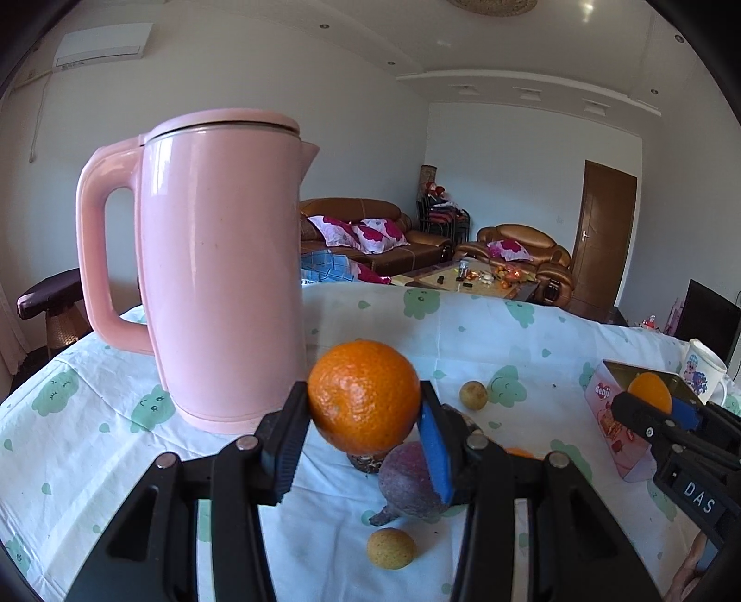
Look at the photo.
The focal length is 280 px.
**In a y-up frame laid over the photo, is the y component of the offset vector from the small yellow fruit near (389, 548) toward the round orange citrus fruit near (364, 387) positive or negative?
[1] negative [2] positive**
[2]

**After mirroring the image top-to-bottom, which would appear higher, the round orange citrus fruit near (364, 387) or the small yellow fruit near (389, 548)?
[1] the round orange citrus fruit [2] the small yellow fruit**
[2]

